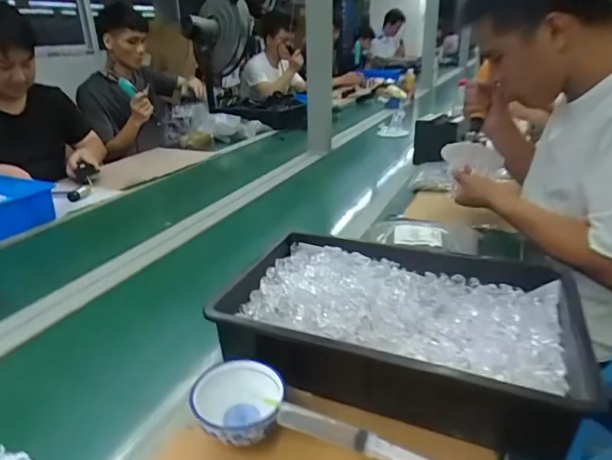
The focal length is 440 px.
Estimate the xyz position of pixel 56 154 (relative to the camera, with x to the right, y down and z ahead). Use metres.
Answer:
(-1.004, -0.301, 1.691)

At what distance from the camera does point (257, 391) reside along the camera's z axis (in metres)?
0.50

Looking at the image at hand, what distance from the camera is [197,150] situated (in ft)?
6.19

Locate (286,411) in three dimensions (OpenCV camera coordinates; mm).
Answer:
(-20, 177, 427)

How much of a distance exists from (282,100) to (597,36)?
1.71 meters

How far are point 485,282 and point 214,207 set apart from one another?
0.69 metres

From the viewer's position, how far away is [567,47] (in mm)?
814

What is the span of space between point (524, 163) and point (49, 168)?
1.68 m

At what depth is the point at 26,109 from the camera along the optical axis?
5.084 feet

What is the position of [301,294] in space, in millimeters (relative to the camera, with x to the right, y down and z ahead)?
(-7, 91, 618)

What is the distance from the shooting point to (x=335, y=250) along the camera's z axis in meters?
0.70

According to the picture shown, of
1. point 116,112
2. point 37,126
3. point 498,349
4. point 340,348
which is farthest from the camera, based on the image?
point 116,112

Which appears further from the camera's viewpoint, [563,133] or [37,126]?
[37,126]

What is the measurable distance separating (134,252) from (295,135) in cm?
137.0

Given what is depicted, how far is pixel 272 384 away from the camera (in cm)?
48.9

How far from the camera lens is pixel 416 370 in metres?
0.44

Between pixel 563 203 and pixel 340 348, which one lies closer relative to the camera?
pixel 340 348

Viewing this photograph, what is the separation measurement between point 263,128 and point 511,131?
151.2 centimetres

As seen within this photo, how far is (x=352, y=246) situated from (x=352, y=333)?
0.499ft

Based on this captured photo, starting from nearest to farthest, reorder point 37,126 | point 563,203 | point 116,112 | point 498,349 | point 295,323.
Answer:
point 498,349
point 295,323
point 563,203
point 37,126
point 116,112

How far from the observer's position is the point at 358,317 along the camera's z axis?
613 mm

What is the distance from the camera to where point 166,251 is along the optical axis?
1.01 m
